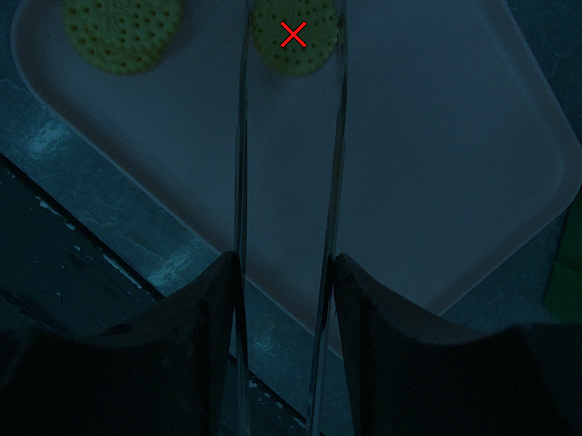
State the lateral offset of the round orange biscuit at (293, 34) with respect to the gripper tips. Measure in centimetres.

Right: 0.5 centimetres

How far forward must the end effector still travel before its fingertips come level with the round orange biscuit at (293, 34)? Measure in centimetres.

11.2 centimetres

